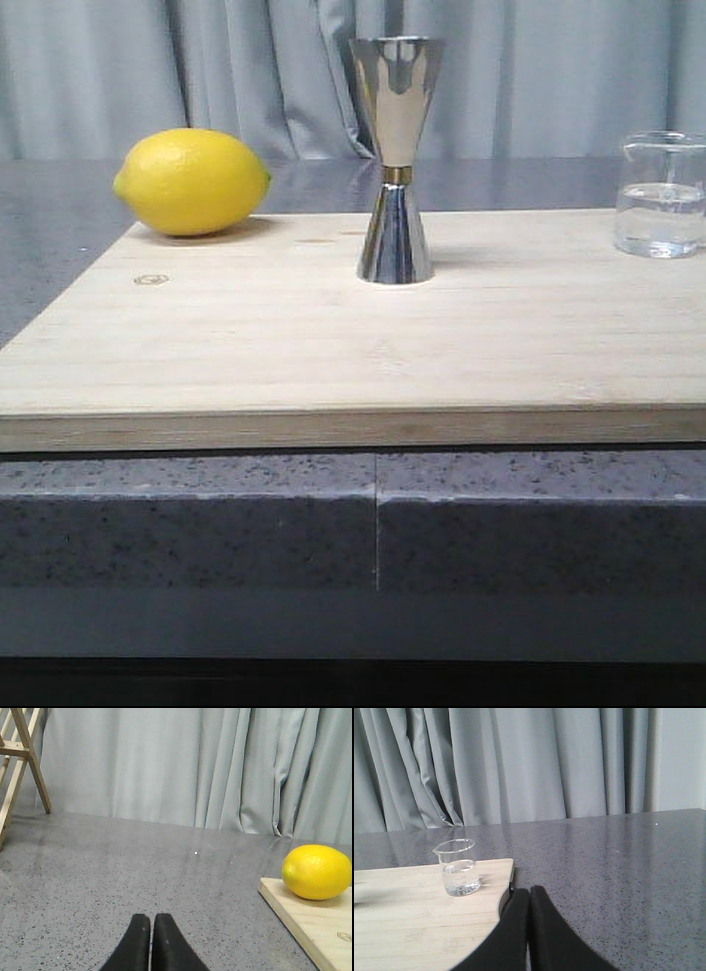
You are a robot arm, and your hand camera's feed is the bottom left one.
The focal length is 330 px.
Would you say the lemon at column 316, row 872 is left or right of the gripper?
Right
depth from camera for the lemon at column 316, row 872
14.5 inches
